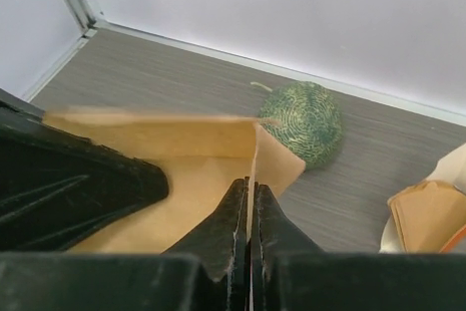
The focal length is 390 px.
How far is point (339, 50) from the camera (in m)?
0.63
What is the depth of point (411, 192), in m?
0.44
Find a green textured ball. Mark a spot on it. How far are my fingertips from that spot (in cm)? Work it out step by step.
Where the fingertips would meet: pixel (249, 192), depth ≈ 14.9 cm
Green textured ball: pixel (306, 109), depth ≈ 49.1 cm
Ahead = object depth − fingertip depth = 49.1 − 14.9 = 34.2 cm
Right of the fingertips ≈ 6.4 cm
Down from the fingertips ≈ -6.2 cm
Straight-line distance = √(ahead² + right² + down²) = √(34.2² + 6.4² + (-6.2)²) = 35.3 cm
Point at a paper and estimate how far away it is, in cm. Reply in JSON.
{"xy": [202, 152], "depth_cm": 16.7}
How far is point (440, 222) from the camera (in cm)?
46.3
